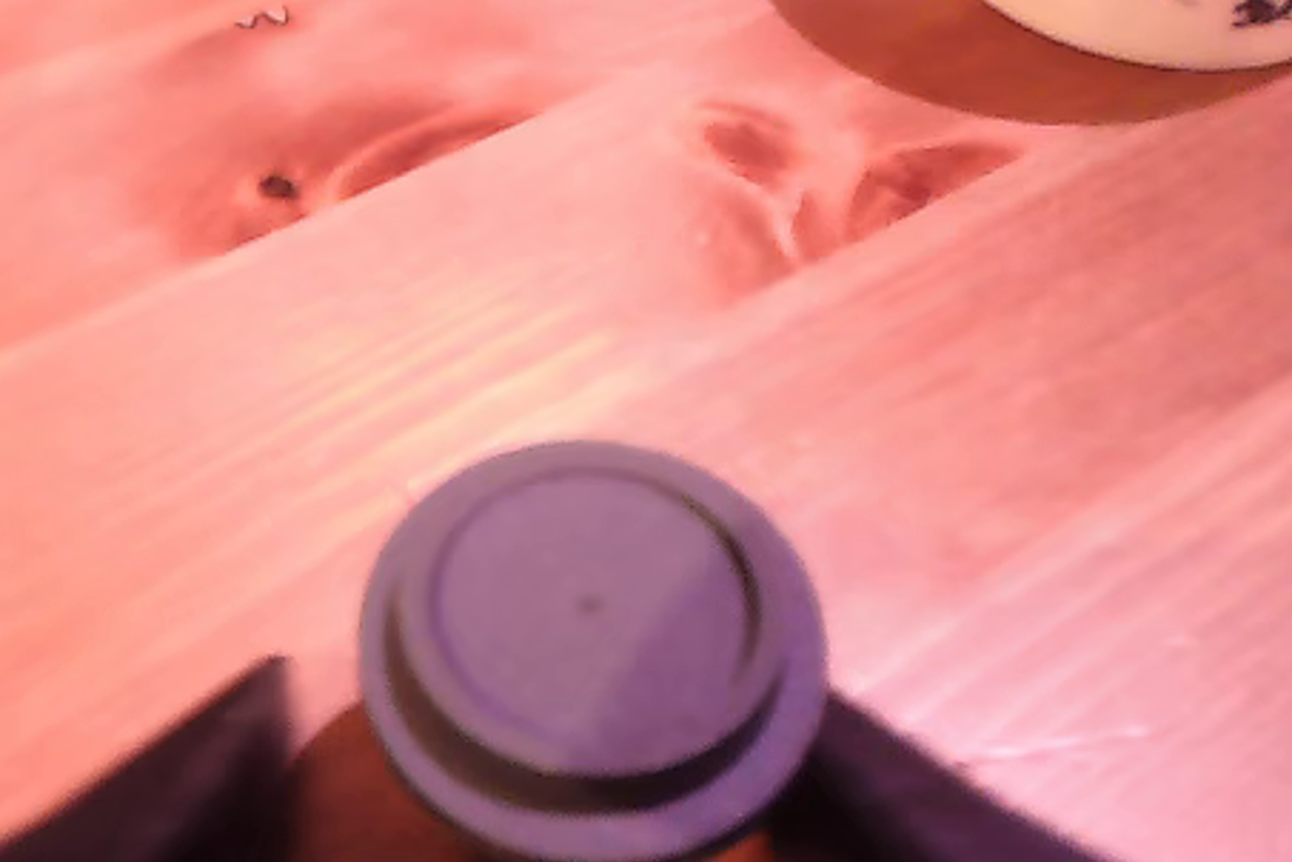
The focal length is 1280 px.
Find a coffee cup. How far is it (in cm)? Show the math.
Position in the image: (597, 649)
Edges: (415, 510), (768, 804)
Size in pixels = sqrt((768 - 415)**2 + (804 - 510)**2) = 459 px
Real size ~ 3.7 cm
Distance = focal length * real size / size in pixels = 1280 * 3.7 / 459 = 10.3 cm
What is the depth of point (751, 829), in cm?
9.6
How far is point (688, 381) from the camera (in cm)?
16.4
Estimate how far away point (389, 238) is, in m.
0.181
